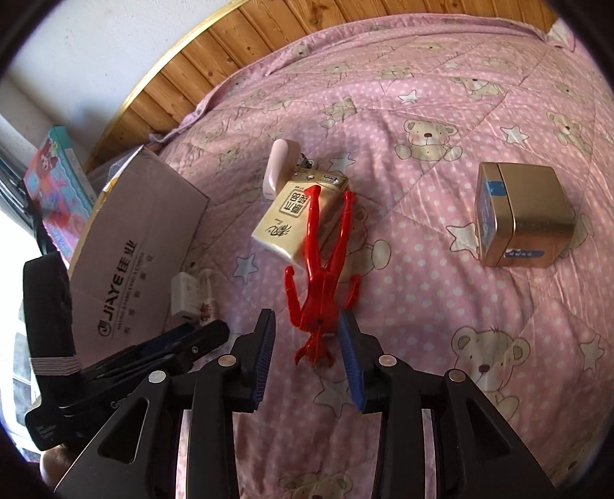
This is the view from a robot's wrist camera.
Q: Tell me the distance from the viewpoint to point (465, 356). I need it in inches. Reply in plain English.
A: From where the picture was taken, point (465, 356) is about 3.9 inches away.
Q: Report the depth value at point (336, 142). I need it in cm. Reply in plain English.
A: Along the camera's viewing axis, point (336, 142) is 22.5 centimetres out.
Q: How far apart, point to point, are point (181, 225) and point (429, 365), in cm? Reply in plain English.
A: A string stretched from point (181, 225) to point (429, 365) would measure 28.4 centimetres.
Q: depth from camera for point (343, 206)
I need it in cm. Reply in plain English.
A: Measured from the camera, point (343, 206) is 16.2 centimetres away.
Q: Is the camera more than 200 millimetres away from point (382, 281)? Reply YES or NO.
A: NO
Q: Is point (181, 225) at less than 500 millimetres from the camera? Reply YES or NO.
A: YES
